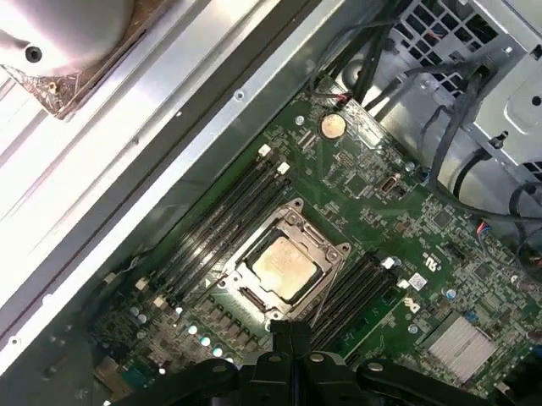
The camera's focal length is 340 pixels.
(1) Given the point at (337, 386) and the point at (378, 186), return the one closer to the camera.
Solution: point at (337, 386)
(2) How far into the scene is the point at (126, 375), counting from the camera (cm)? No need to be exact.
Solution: 29
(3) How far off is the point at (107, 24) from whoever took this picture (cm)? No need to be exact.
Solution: 28
